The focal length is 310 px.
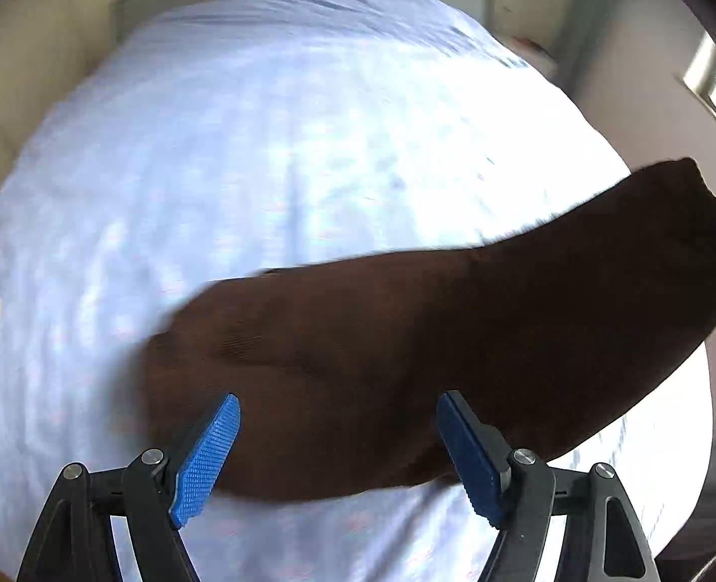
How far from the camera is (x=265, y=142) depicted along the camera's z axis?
0.348 m

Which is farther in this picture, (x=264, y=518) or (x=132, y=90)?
(x=132, y=90)

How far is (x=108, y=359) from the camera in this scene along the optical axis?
0.706 ft

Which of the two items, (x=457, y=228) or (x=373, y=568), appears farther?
(x=457, y=228)

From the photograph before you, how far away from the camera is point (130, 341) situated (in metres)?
0.226

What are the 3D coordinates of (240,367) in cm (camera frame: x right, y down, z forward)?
(-8.5, 5.5, 20.7)

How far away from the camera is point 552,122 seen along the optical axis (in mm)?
491

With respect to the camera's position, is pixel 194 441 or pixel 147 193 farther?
pixel 147 193

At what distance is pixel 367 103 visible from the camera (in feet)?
1.341

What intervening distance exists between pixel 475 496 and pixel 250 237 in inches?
10.96

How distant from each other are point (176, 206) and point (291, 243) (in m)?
0.151

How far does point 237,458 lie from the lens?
17.7 cm

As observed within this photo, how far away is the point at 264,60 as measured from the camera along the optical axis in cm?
47.7

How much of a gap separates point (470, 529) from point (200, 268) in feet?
1.122

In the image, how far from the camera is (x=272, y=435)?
0.612 ft

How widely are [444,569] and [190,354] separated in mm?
278

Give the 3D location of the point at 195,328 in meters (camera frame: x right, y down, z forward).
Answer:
(-0.123, 0.027, 0.210)

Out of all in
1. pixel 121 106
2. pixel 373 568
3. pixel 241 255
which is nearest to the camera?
pixel 373 568

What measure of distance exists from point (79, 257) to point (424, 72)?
2.171 ft

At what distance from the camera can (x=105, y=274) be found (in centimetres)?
25.4

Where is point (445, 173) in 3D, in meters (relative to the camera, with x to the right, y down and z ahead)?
(0.109, -0.146, 0.353)

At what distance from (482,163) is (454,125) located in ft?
0.290

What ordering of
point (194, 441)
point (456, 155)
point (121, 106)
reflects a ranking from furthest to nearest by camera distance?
point (121, 106), point (456, 155), point (194, 441)
